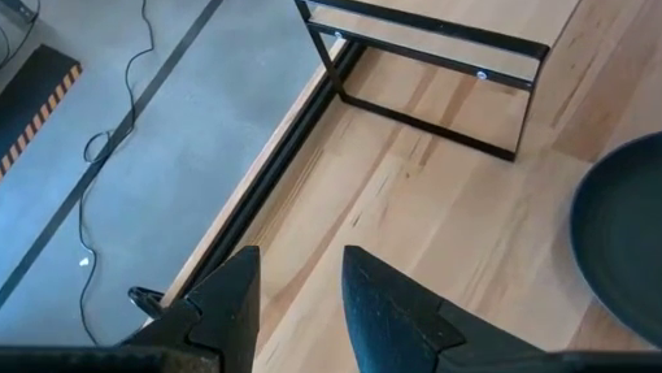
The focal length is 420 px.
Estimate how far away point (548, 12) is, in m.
0.306
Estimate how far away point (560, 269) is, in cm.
36.9
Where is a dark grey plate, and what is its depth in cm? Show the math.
Pixel: (625, 226)
Opposite edges: (625, 144), (625, 324)
Size in pixels = 324 - 144 = 180 px
Actual size ≈ 15.3 cm
Distance from the camera = focal length × actual size / size in pixels = 420 × 15.3 / 180 = 35.7 cm
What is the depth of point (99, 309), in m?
1.595
